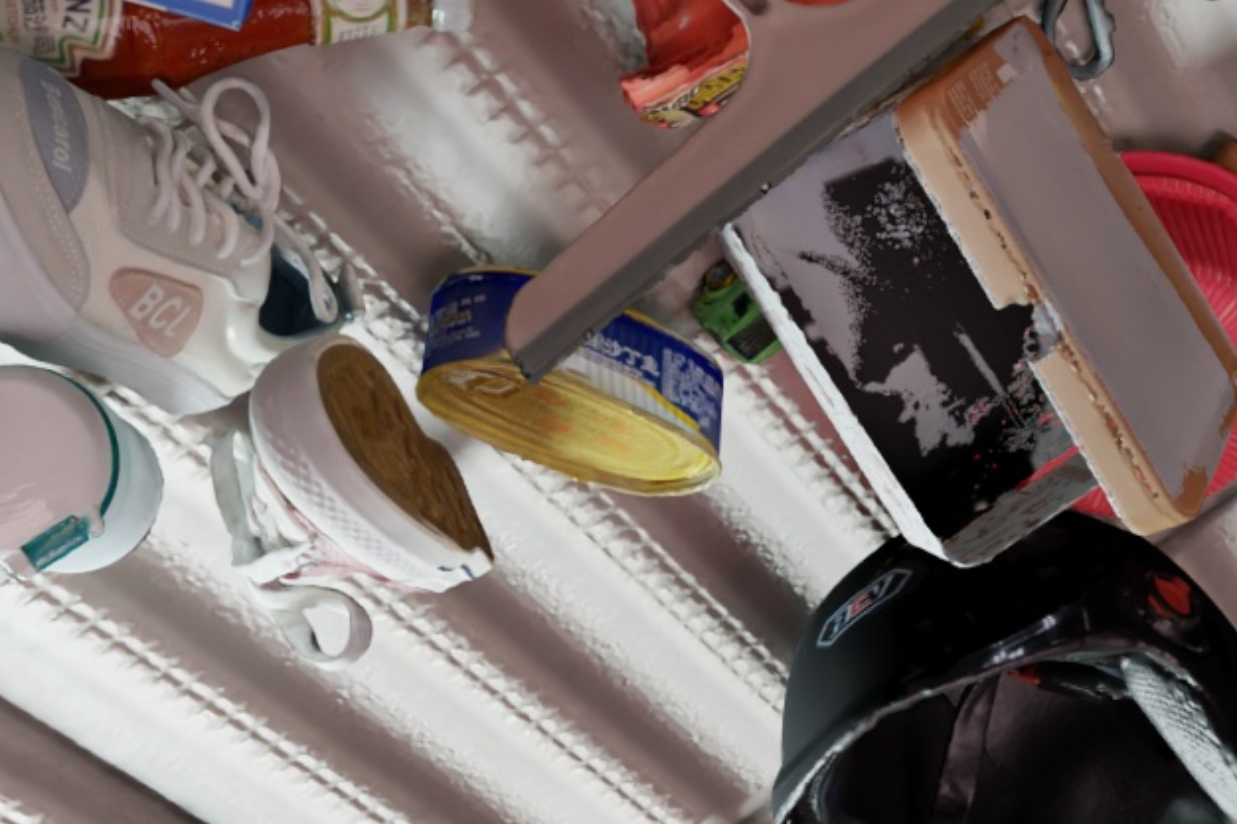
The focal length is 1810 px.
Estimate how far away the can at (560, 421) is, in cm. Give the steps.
Edge pixels: (426, 330), (720, 441)
Actual span ≈ 13.3 cm
Span in the image = sqrt((720 - 426)^2 + (441 - 330)^2) = 314 px
Depth = focal length * actual span / span in the image = 1810 * 13.3 / 314 = 76.7 cm
